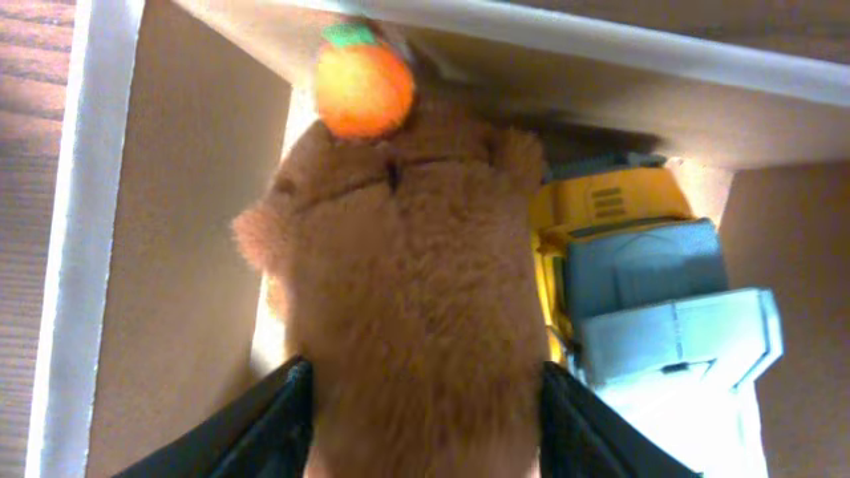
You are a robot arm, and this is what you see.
closest to fingertips between the brown furry plush toy at (413, 252) and the small orange ball at (364, 88): The brown furry plush toy
